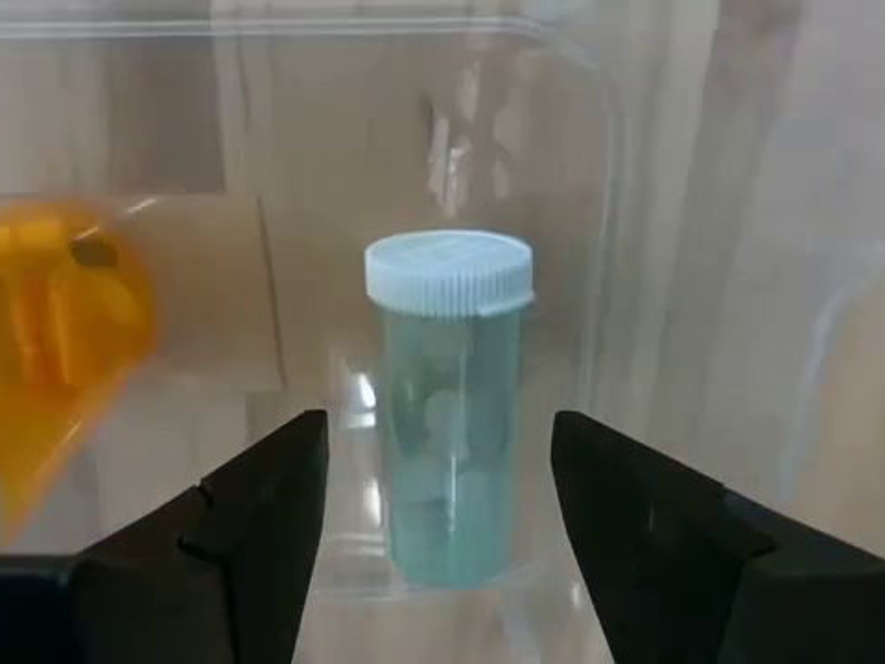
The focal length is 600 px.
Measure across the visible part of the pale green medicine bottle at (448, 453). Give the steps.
Actual size ≈ 7.3 cm
Endpoints: (448, 231), (448, 587)
Size in the image = 587 - 231 = 356 px
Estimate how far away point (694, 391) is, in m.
0.136
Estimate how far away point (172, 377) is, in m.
0.124
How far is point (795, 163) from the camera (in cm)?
11.9
